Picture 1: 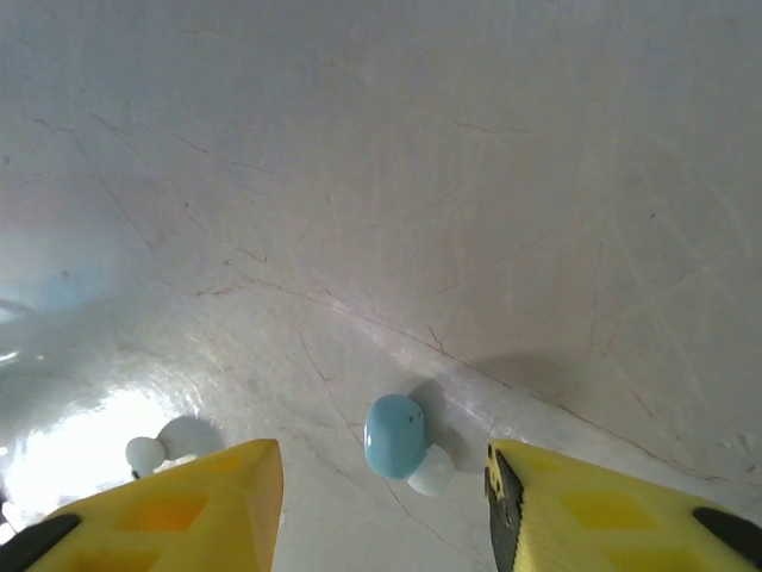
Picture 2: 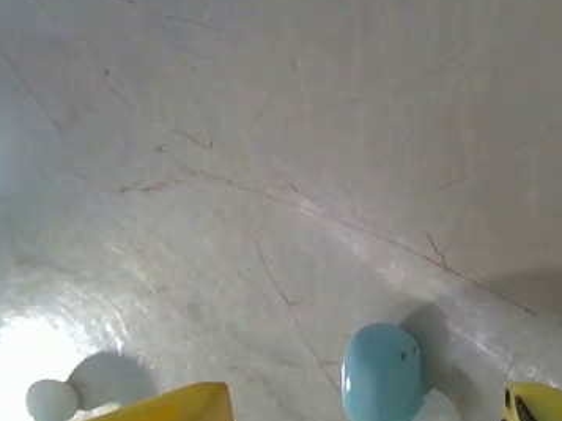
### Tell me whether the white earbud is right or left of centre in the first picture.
left

